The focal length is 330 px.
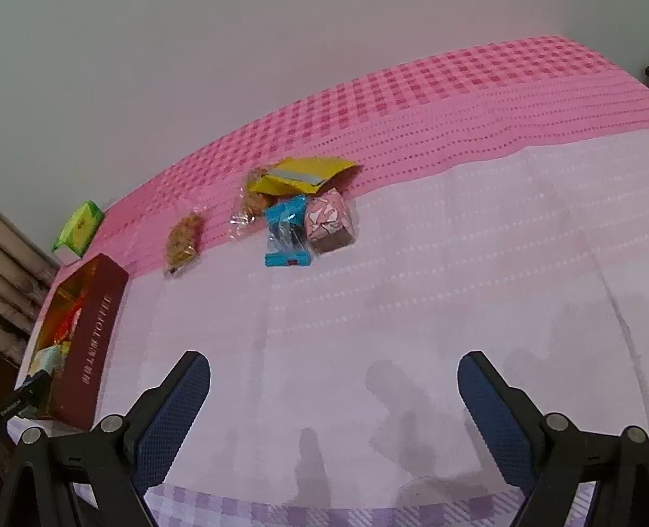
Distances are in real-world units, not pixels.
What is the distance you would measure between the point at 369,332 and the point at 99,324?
0.335 m

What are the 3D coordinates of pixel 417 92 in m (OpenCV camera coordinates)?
(0.116, -0.216, 0.359)

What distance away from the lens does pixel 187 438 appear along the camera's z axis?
0.211 meters

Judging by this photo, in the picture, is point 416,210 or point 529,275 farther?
point 416,210

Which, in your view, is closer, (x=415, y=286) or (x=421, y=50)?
(x=415, y=286)

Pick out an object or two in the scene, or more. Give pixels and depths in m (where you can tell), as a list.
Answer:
- blue packet (286,236): 0.262 m
- pink cube (330,222): 0.248 m
- yellow packet (303,175): 0.296 m
- clear-wrapped bar (185,241)

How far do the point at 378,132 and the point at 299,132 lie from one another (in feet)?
0.419

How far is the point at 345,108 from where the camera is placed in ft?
1.331

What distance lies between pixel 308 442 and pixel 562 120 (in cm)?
35.2

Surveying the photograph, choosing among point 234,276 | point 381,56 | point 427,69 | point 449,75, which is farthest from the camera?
point 381,56

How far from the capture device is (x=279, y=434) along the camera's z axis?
0.613 feet

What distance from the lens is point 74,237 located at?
563mm

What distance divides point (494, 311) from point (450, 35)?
446 mm

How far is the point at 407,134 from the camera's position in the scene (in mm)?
313

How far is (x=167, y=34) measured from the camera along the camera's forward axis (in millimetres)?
387

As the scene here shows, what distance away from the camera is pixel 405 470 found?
0.472 ft

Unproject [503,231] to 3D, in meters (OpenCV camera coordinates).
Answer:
(0.124, -0.023, 0.202)

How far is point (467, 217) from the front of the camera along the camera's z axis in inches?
8.73
